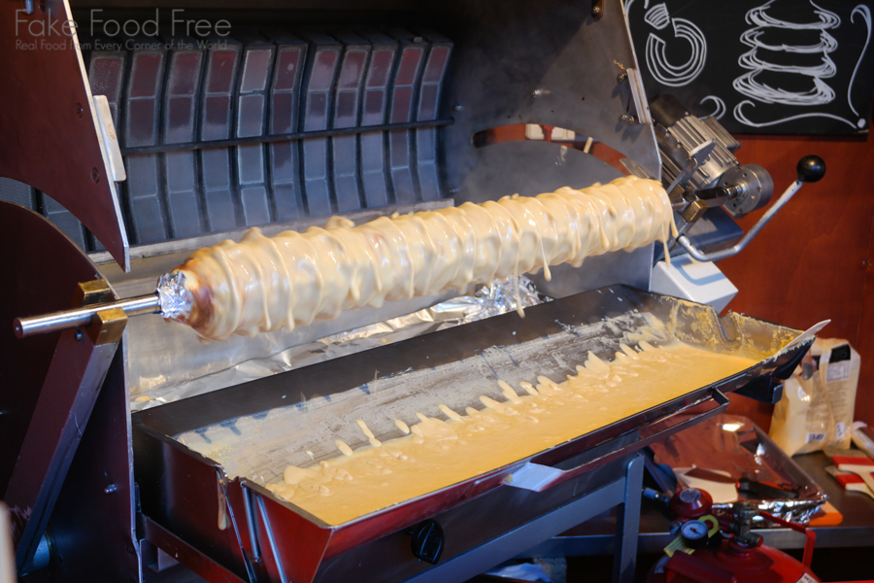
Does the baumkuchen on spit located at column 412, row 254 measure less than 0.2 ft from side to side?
No.
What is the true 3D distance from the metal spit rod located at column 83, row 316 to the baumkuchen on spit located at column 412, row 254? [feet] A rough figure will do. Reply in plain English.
The distance is about 2 ft.
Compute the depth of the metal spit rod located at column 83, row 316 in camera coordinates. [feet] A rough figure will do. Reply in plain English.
5 ft or so.
